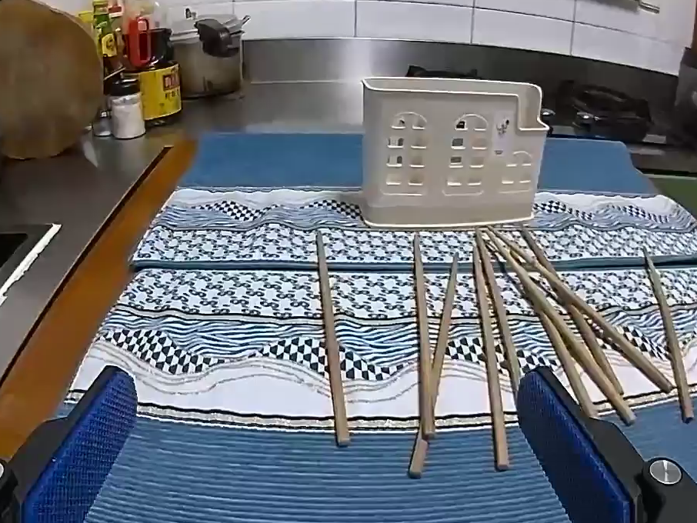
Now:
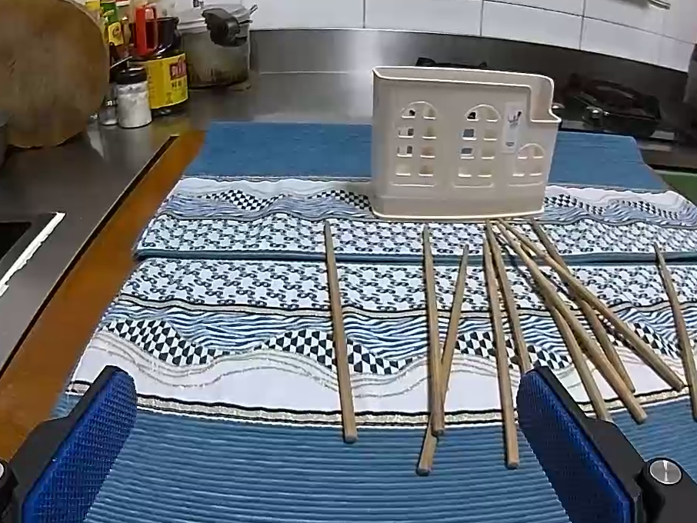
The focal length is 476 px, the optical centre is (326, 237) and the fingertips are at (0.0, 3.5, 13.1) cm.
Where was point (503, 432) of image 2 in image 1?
[493, 435]
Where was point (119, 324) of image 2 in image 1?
[116, 333]
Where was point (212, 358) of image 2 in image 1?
[208, 366]
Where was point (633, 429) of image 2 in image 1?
[624, 430]
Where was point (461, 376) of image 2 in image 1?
[451, 381]
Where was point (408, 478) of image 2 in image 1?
[400, 481]
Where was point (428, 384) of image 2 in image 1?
[419, 389]
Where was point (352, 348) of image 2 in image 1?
[345, 355]
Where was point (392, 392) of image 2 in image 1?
[384, 397]
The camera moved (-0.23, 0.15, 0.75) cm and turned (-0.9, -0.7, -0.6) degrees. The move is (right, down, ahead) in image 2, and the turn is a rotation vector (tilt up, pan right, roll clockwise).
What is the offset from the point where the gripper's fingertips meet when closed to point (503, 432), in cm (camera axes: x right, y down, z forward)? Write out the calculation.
Same point in image 1: (493, 435)
Lens distortion: too large to triangulate
Estimated depth ≈ 25.6 cm
Right of the camera ≈ 10.7 cm
Down from the camera ≈ 11.8 cm
Offset = (right, down, depth) - fingertips = (10.7, 11.8, 25.6) - (0.0, 3.5, 13.1) = (10.7, 8.3, 12.5) cm
Would the fingertips close on that exact spot? no
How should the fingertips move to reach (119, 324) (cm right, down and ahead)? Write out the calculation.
Same point in image 1: (116, 333)
Lens distortion: too large to triangulate
Estimated depth ≈ 33.5 cm
Right of the camera ≈ -15.8 cm
Down from the camera ≈ 6.6 cm
Offset = (right, down, depth) - fingertips = (-15.8, 6.6, 33.5) - (0.0, 3.5, 13.1) = (-15.8, 3.1, 20.4) cm
Would the fingertips close on that exact spot? no
